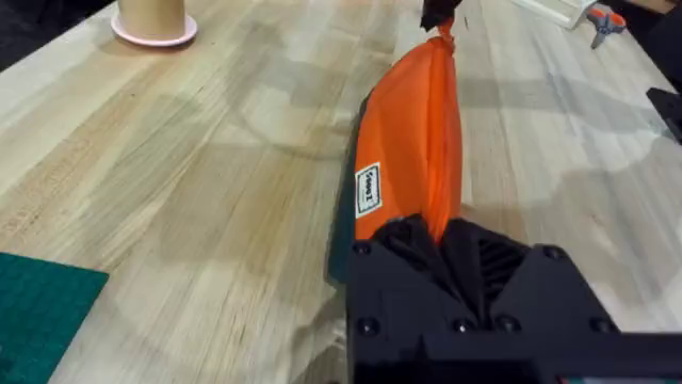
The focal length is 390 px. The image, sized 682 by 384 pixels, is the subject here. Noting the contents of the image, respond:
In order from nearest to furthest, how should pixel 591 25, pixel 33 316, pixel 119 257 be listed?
pixel 33 316, pixel 119 257, pixel 591 25

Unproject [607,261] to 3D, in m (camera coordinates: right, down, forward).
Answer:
(0.223, 0.054, 0.320)

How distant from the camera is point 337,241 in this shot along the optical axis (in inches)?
10.72

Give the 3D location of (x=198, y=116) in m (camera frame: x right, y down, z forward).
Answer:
(-0.119, -0.067, 0.331)

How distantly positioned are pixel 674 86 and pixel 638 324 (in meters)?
0.538

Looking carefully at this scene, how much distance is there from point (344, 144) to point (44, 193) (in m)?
0.223

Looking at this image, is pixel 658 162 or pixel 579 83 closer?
pixel 658 162

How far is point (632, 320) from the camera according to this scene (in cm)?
28.4

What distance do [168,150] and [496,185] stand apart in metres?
0.281

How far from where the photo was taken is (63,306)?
8.09 inches

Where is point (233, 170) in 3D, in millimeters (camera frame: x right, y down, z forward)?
(-80, -20, 299)

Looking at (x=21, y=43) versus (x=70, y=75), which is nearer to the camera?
(x=70, y=75)

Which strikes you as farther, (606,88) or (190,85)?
(606,88)

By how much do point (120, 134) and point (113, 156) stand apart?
24mm

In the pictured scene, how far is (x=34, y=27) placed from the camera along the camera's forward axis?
1.705 meters

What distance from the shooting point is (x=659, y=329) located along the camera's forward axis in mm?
284

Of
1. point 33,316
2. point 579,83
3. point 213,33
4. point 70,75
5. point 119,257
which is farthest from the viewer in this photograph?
point 579,83

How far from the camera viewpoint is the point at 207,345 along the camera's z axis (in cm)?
21.0

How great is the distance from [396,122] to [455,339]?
0.592ft

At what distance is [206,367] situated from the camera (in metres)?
0.203

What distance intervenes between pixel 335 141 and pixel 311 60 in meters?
0.135

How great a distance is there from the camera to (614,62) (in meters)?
0.629

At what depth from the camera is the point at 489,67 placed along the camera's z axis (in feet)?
1.694
